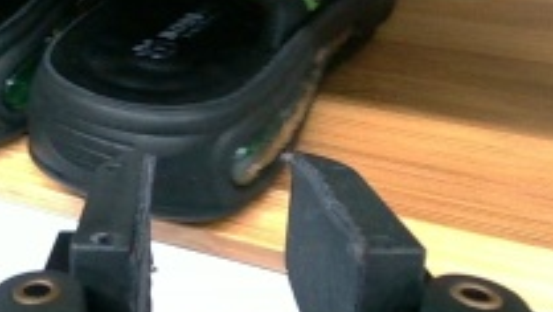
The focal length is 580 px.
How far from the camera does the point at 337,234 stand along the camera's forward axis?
3.22 inches

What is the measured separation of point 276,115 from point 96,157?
47mm

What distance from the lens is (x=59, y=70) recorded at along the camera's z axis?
138mm

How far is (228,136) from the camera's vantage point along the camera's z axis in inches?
5.35

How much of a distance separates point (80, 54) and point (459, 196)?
10.9 centimetres

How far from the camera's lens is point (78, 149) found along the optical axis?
0.134 metres

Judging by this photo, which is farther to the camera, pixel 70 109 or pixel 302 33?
pixel 302 33

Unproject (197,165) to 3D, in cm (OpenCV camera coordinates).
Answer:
(-1.9, 0.2, 13.3)

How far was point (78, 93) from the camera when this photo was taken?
0.439 ft

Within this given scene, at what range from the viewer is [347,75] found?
204 mm

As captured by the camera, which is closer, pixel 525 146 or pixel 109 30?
pixel 109 30

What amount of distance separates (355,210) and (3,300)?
0.048 metres

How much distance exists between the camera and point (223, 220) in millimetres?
150

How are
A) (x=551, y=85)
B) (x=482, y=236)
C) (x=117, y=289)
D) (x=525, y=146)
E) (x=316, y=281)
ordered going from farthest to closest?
(x=551, y=85) → (x=525, y=146) → (x=482, y=236) → (x=316, y=281) → (x=117, y=289)

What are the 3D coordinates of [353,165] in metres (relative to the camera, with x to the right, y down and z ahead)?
(0.021, 0.003, 0.174)

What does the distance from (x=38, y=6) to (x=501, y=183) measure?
14.2 cm

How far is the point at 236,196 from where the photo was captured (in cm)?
14.4

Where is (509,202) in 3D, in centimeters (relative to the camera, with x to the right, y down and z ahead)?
(6.1, 1.2, 16.9)

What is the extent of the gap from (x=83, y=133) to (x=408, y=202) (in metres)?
0.089

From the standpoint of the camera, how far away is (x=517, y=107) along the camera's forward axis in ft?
0.650

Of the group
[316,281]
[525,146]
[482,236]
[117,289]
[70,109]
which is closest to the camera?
[117,289]
